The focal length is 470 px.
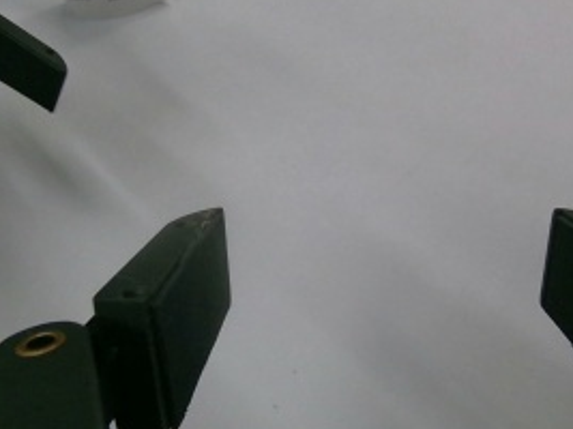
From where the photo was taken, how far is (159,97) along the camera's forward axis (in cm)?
28.5

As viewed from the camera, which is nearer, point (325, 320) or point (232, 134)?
point (325, 320)

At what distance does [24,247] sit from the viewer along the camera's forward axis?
0.787ft

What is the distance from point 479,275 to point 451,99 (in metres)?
0.098

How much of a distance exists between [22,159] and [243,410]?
20.2cm

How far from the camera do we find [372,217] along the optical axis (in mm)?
196

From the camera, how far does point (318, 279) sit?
0.187 meters

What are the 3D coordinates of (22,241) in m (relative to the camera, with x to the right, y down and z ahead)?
(-0.126, 0.013, 0.243)

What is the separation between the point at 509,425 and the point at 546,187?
0.096 meters

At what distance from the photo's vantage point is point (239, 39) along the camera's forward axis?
11.80 inches

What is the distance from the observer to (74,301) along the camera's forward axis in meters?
0.213

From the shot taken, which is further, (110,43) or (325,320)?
(110,43)

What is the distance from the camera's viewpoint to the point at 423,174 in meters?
0.202

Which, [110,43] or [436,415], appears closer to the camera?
[436,415]

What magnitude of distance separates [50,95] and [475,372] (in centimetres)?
20.7

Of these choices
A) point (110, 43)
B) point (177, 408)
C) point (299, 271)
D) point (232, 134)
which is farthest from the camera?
point (110, 43)

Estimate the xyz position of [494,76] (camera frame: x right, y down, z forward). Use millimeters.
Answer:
(106, -71, 225)

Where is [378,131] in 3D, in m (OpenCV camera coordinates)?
(0.045, -0.040, 0.223)

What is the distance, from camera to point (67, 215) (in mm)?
245

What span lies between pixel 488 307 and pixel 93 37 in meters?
0.318

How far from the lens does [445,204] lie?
190 mm

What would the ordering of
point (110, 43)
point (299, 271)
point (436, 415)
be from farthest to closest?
point (110, 43), point (299, 271), point (436, 415)

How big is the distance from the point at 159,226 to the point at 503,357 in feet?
0.515
